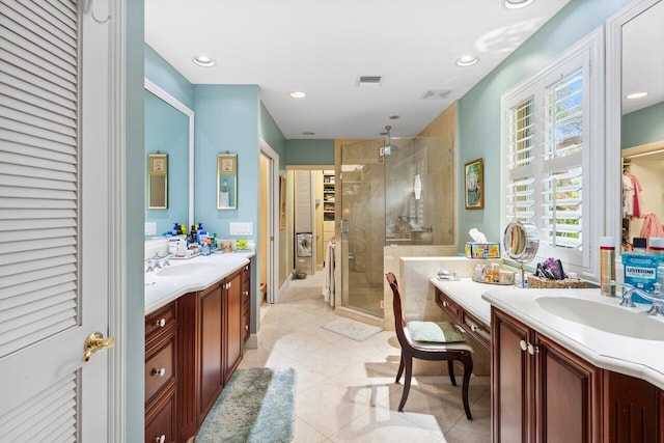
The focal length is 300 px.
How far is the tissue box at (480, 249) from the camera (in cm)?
242.0
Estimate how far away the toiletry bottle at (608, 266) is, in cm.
136.9
